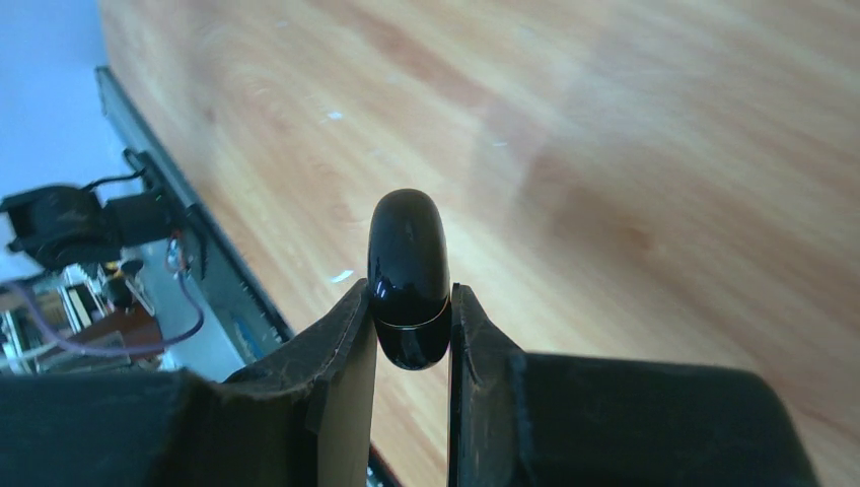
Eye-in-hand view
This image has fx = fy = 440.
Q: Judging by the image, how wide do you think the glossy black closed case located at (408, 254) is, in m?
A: 0.022 m
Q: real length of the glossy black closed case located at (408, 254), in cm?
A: 5.3 cm
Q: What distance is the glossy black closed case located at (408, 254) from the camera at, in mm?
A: 116 mm
